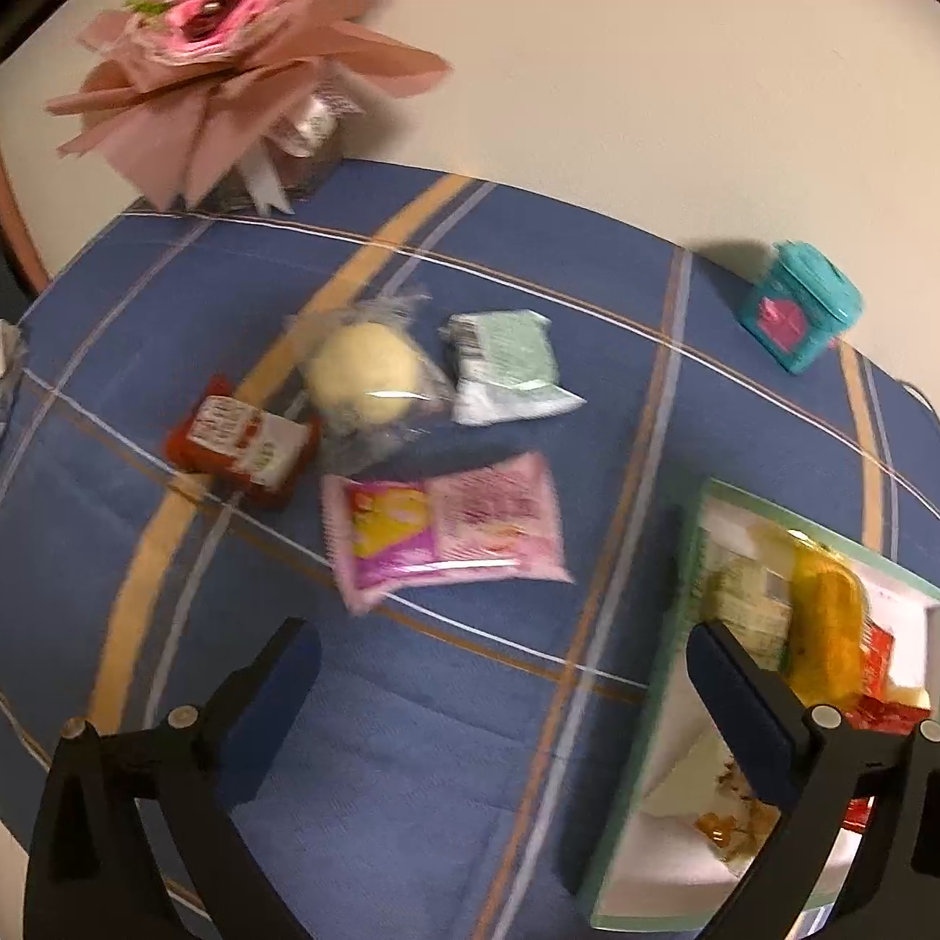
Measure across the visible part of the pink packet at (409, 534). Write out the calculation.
Physical size ≈ 10.6 cm
Endpoints: (327, 547), (560, 513)
Size in the image = √((560 - 327)² + (547 - 513)²) = 235 px
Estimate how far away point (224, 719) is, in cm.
6.3
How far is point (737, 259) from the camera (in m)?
0.339
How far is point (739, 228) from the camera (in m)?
0.311
